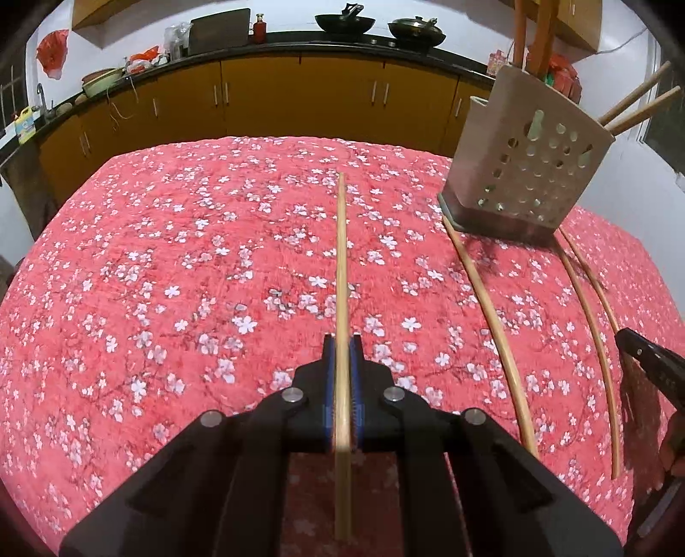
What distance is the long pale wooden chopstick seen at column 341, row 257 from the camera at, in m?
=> The long pale wooden chopstick seen at column 341, row 257 sits about 0.16 metres away.
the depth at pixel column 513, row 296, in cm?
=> 16 centimetres from the camera.
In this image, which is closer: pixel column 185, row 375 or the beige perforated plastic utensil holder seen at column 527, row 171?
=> Should be pixel column 185, row 375.
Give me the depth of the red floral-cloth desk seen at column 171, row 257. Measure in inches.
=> Close to 6 inches.
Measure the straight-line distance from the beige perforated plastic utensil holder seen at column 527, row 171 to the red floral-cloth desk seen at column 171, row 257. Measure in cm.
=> Somewhere around 27 centimetres.
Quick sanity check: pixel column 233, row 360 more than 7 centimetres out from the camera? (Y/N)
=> Y
